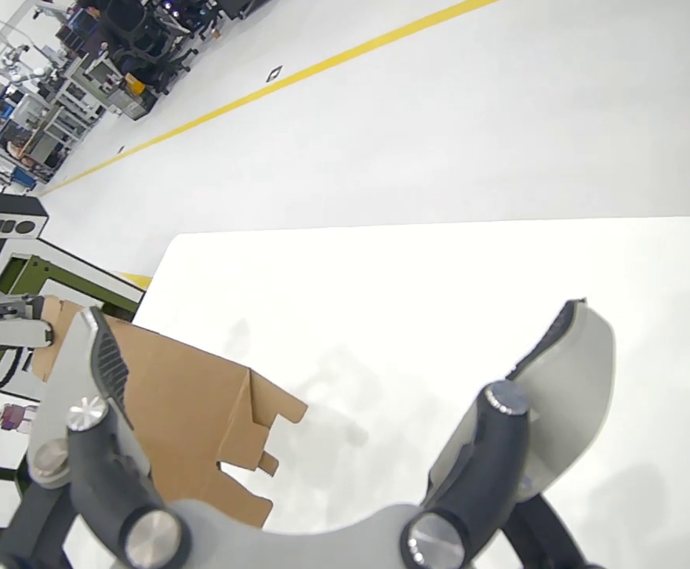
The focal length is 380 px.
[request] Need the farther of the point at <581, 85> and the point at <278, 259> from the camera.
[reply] The point at <581, 85>
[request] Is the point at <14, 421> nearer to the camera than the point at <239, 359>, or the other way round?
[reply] The point at <239, 359>
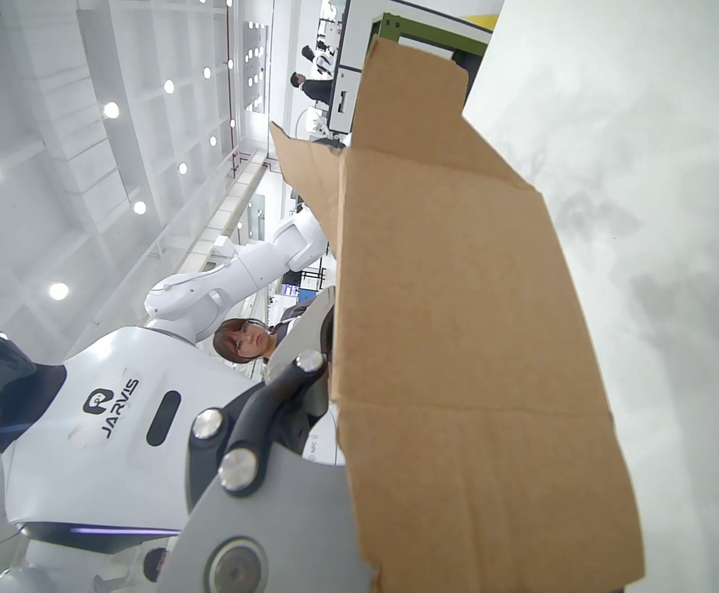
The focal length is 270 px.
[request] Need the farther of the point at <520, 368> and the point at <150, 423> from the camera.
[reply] The point at <150, 423>
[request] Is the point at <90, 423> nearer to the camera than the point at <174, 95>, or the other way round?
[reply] The point at <90, 423>
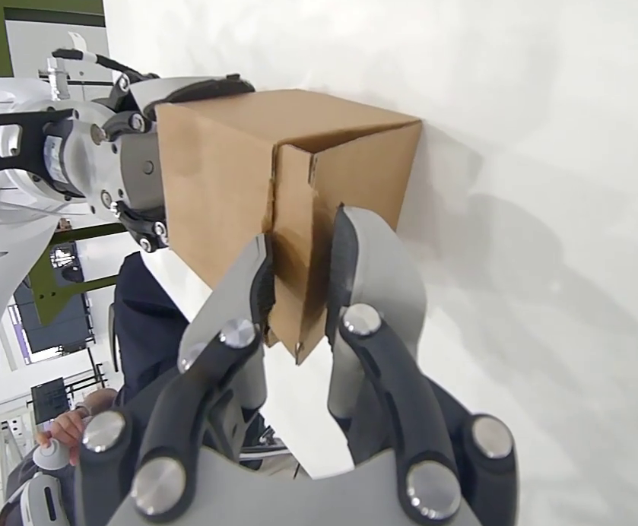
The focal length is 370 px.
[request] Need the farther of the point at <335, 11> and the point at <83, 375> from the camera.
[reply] The point at <83, 375>
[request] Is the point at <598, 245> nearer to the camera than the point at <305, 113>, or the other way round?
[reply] The point at <598, 245>
